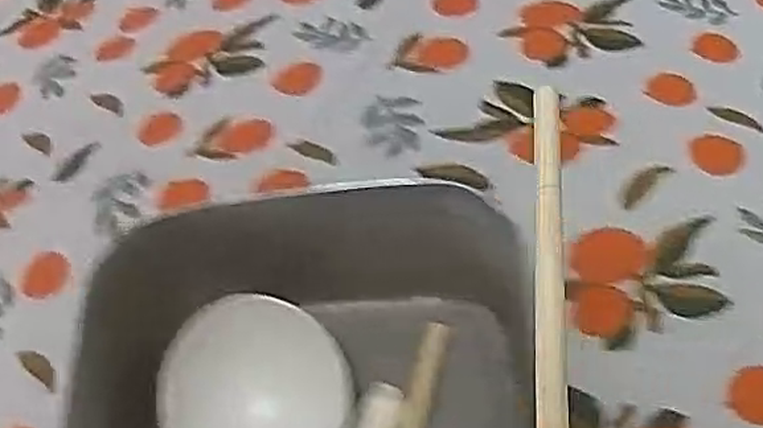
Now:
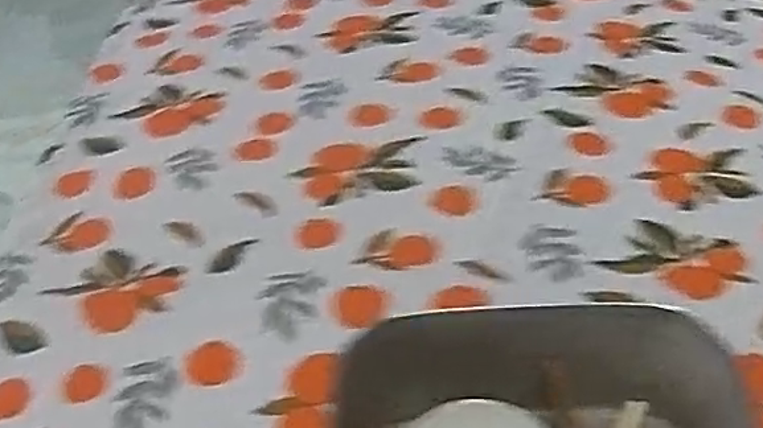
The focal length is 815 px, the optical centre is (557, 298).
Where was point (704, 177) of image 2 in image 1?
[580, 30]
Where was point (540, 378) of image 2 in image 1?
[321, 269]
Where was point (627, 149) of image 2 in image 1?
[497, 6]
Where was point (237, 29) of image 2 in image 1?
out of view
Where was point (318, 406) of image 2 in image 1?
hidden
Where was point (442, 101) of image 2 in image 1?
out of view
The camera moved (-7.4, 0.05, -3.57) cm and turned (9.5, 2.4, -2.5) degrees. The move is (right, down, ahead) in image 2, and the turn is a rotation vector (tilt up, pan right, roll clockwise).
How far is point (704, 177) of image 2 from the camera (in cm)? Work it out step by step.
Same point in image 1: (580, 30)
Lens distortion: too large to triangulate
Estimated depth ~ 39.9 cm
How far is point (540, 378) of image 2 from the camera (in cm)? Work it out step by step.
Same point in image 1: (321, 269)
Lens distortion: small
With the camera's turn undone = (321, 269) rotated by (-9.5, -2.4, 2.5) degrees = (280, 394)
Disparity in x = 280 - 540 = -260 px
Pixels from centre = 280 - 557 = -277 px
Depth = (focal length * move right - pixels from centre * move ahead) / disparity = (815 * (-7.4) - (-277) * (-3.57)) / (-260) = (-6031 - 988.89) / (-260) = -7019.89 / (-260) = 27.0 cm
